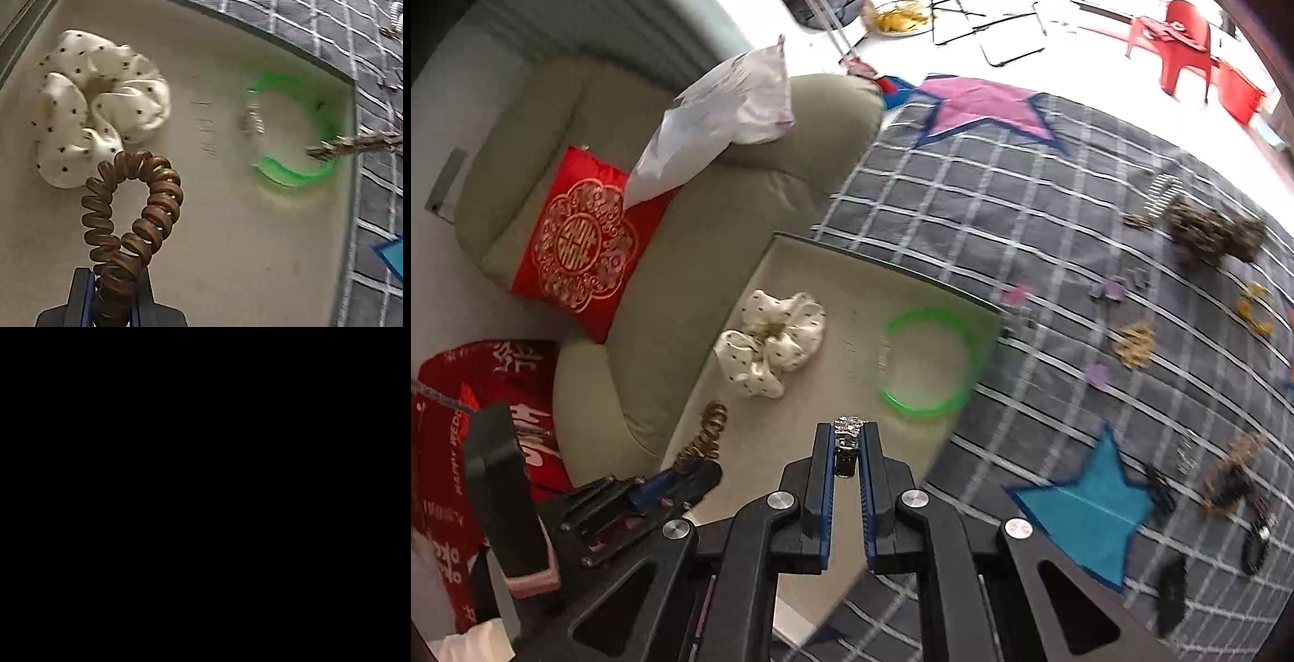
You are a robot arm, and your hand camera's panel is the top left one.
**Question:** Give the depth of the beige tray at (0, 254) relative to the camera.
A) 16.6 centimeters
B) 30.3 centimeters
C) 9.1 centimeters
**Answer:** A

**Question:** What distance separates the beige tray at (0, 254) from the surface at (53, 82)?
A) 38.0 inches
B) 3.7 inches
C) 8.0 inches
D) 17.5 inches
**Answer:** B

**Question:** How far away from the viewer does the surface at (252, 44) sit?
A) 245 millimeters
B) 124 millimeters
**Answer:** A

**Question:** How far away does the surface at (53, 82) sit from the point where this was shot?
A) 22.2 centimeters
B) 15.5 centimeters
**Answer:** B

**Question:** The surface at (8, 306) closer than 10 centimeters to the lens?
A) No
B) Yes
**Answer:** A

